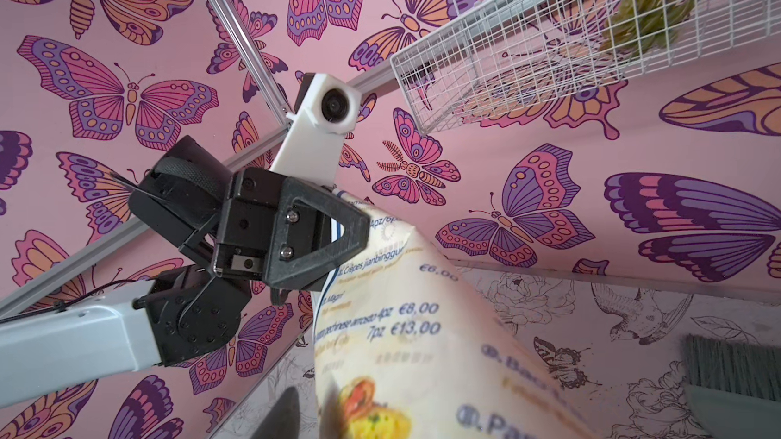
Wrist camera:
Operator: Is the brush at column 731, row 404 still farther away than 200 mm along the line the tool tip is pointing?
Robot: no
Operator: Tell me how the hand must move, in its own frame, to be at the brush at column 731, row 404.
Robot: right by 342 mm, down by 191 mm and forward by 139 mm
